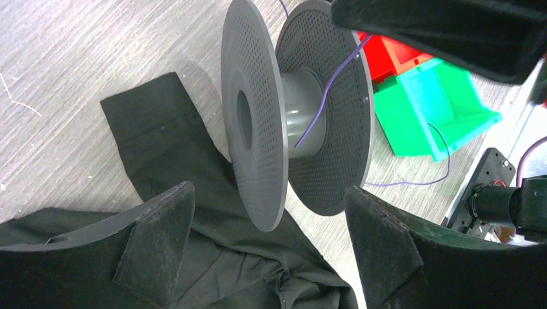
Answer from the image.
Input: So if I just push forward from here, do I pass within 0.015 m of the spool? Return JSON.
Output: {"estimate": false}
